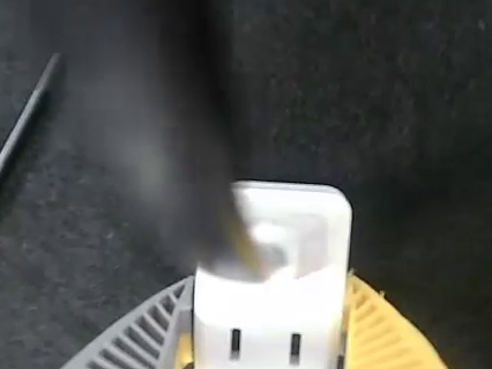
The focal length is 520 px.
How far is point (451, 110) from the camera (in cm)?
10.6
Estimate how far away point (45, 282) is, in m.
0.124
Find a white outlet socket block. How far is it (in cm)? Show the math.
Position in the image: (266, 336)
Edges: (195, 305), (341, 320)
Size in pixels = √((341 - 195)² + (320 - 305)²) = 147 px
True size ≈ 3.0 cm
Distance = focal length × true size / size in pixels = 520 × 3.0 / 147 = 10.6 cm
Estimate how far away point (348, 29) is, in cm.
10.6
